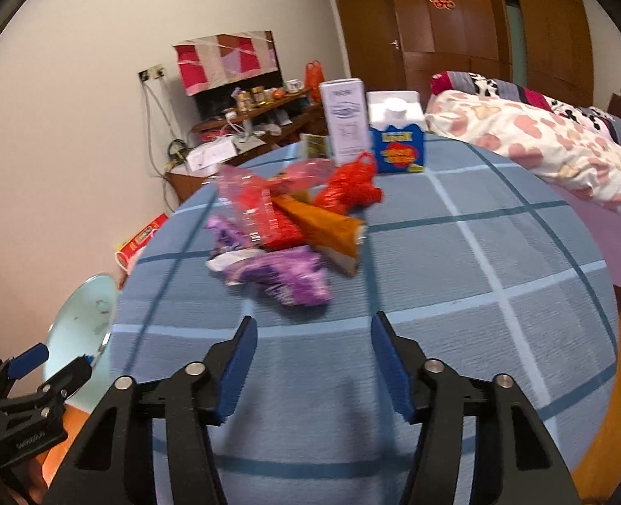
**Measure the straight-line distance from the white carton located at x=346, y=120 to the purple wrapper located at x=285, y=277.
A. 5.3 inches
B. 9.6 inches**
B

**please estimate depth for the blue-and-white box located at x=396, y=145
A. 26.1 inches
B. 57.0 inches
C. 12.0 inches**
C

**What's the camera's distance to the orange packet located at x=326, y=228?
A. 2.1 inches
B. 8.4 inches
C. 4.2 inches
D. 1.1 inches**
B

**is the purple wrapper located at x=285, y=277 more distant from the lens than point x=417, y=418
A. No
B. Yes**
B

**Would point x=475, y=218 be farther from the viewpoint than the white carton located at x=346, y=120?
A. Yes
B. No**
B

